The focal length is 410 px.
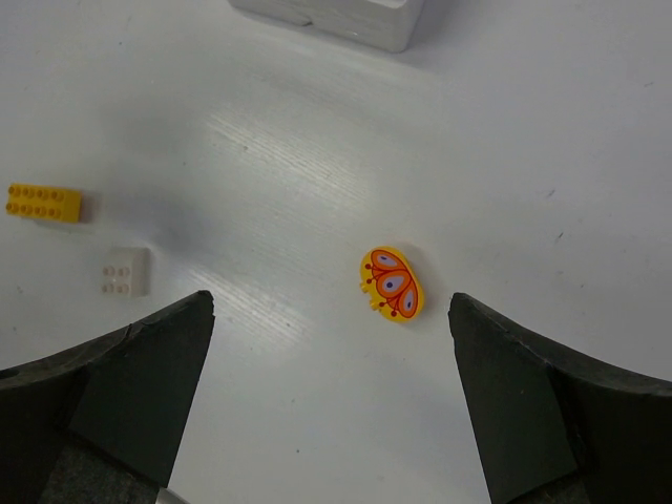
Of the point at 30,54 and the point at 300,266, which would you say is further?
the point at 30,54

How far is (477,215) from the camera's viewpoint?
0.348 m

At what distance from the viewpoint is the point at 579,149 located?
33.6 cm

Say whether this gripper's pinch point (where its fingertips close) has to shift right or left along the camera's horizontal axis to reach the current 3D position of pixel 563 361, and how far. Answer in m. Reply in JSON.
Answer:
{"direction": "right", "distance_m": 0.050}

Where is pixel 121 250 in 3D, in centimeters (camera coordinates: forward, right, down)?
(39.9, -21.8, 0.1)

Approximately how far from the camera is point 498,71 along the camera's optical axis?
1.146 feet

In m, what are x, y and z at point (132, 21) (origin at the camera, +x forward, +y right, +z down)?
(0.413, -0.214, -0.231)

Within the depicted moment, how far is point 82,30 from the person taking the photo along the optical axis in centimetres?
42.3

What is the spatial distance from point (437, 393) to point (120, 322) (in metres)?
0.308

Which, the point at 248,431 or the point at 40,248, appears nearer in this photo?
the point at 248,431

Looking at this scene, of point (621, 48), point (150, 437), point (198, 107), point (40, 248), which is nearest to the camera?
point (150, 437)

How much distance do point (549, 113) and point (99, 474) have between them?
37.5 centimetres

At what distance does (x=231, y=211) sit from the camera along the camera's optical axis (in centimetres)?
38.6

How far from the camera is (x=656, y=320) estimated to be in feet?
1.051

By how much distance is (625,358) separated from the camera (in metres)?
0.323

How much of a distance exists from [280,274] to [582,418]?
0.325 m

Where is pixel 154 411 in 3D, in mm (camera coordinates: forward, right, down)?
(105, -49, 42)

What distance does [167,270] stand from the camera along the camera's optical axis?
39.6cm

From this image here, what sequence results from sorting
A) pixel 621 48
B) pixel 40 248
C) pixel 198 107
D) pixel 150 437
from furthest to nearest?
pixel 40 248 > pixel 198 107 > pixel 621 48 > pixel 150 437

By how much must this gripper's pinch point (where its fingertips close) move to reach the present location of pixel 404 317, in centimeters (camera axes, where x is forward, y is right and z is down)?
(17.5, 5.3, 3.5)

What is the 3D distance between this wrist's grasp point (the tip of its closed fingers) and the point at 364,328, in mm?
218

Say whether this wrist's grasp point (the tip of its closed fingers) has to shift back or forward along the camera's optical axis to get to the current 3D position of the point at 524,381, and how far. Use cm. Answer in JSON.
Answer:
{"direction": "back", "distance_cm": 6.3}

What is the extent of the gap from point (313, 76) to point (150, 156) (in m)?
0.178

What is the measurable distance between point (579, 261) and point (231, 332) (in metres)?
0.306

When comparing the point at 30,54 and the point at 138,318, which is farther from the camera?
the point at 30,54

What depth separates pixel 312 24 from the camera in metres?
0.374
